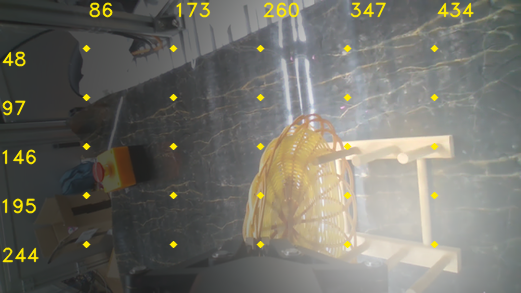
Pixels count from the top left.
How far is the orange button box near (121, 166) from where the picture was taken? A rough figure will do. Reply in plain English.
It's roughly 71 cm from the lens.
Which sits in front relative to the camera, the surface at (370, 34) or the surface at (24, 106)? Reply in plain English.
The surface at (370, 34) is the nearer one.
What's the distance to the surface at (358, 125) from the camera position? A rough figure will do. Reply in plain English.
I'd estimate 43 cm.
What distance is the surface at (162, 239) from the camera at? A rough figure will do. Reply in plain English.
74 cm or so.
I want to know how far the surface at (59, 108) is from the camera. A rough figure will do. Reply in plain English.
Looks like 178 cm.
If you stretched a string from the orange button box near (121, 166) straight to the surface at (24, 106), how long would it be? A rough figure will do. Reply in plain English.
Roughly 124 cm in a straight line.
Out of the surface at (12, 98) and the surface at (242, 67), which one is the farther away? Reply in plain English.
The surface at (12, 98) is more distant.
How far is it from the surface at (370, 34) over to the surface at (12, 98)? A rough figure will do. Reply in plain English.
Around 170 cm.
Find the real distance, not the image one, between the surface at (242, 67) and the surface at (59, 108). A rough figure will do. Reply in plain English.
About 155 cm, straight-line.
